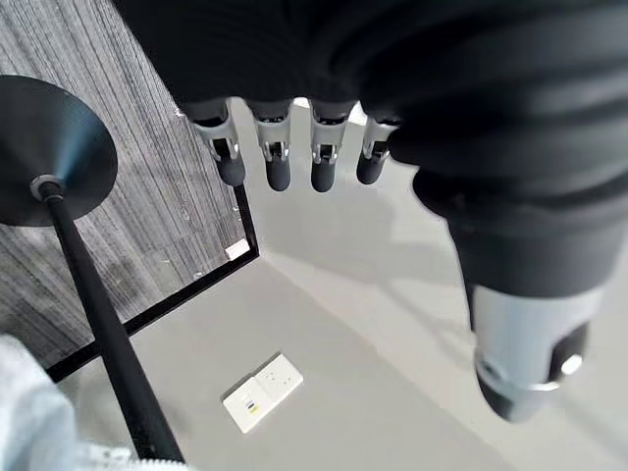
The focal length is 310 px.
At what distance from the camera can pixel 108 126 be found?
56.5 cm

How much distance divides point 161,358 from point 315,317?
0.356m

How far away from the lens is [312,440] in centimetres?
54.2

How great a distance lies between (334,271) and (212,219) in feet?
1.222

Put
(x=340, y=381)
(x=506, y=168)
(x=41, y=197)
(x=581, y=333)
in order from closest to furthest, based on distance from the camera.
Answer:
1. (x=506, y=168)
2. (x=581, y=333)
3. (x=41, y=197)
4. (x=340, y=381)

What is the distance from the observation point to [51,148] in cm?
47.5

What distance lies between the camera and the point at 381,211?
0.463 m

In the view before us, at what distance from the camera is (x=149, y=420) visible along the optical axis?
185 millimetres

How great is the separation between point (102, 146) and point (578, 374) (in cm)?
78.1

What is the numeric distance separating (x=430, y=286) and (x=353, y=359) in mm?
272

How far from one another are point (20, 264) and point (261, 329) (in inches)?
18.47

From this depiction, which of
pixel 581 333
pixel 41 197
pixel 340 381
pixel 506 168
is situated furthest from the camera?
pixel 340 381

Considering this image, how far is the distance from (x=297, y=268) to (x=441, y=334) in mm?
373

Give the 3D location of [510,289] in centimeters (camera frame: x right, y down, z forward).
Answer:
(3.8, 0.7, 6.1)

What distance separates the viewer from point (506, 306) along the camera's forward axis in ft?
0.210

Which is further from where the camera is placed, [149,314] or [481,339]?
[149,314]

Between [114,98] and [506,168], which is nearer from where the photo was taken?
[506,168]

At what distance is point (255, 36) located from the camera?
6.1cm

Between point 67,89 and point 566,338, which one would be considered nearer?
point 566,338

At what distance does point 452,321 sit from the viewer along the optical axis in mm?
459

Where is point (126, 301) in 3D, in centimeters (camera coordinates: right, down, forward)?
(-46.1, 11.5, 73.4)

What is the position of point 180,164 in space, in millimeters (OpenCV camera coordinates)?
(-314, -199, 689)

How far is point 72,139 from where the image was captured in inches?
19.54
